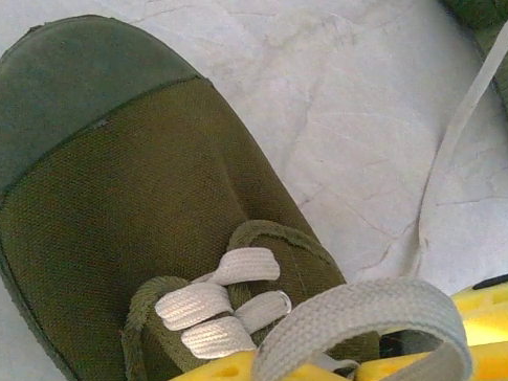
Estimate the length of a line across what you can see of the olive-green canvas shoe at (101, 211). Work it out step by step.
Real size ≈ 9.4 cm
Edge pixels: (3, 276), (240, 121)
Size in the image = sqrt((240 - 3)^2 + (276 - 121)^2) = 283 px
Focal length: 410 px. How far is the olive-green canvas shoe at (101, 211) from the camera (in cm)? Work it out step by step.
Depth = focal length * real size / size in the image = 410 * 9.4 / 283 = 13.6 cm
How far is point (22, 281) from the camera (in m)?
0.118
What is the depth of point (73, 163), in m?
0.125
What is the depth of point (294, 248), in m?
0.140
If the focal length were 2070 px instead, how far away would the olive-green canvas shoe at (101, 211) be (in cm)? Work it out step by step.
Depth = focal length * real size / size in the image = 2070 * 9.4 / 283 = 68.8 cm
